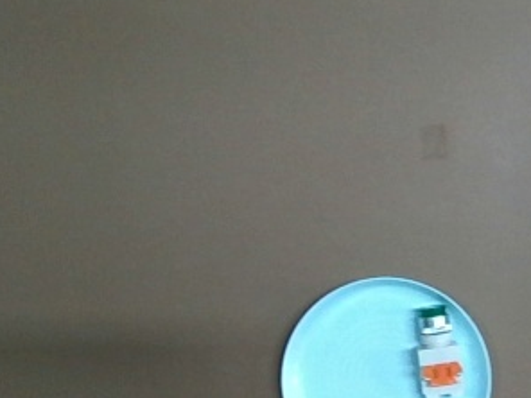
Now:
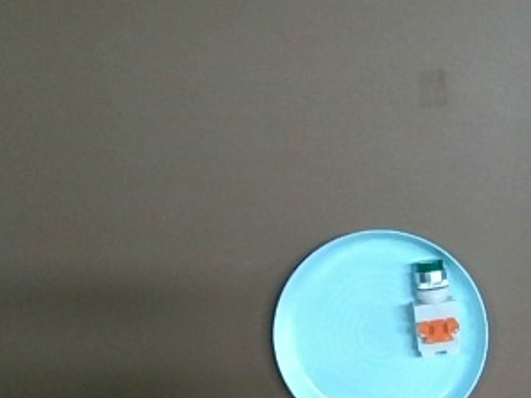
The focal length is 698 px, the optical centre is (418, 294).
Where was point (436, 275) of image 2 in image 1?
[440, 320]
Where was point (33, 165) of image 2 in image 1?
[51, 218]
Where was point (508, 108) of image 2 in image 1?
[507, 159]
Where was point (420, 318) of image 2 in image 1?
[424, 362]
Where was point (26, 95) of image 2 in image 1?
[45, 152]
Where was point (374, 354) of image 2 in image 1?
[379, 397]
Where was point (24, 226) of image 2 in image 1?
[41, 277]
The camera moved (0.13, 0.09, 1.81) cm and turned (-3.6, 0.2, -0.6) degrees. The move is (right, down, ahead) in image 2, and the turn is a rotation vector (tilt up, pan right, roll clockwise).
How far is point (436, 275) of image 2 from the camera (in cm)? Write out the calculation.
In image 1: (440, 320)
Lens distortion: small
With the camera's turn undone = (440, 320) rotated by (3.6, -0.2, 0.6) degrees = (438, 276)
Disparity in x = 438 − 436 = 2 px, too small to triangulate
Depth ≈ 58.5 cm
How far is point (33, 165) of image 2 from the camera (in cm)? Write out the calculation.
In image 1: (51, 218)
Lens distortion: small
With the camera's turn undone = (51, 218) rotated by (3.6, -0.2, 0.6) degrees = (46, 169)
Disparity in x = 46 − 33 = 13 px
Pixels from centre = 46 − 418 = -372 px
Depth = (focal length × move right − pixels from centre × move ahead) ÷ disparity = (698 × 0.13 − (-372) × 1.81) ÷ 13 = (90.74 − (-673.32)) ÷ 13 = 764.06 ÷ 13 = 58.8 cm
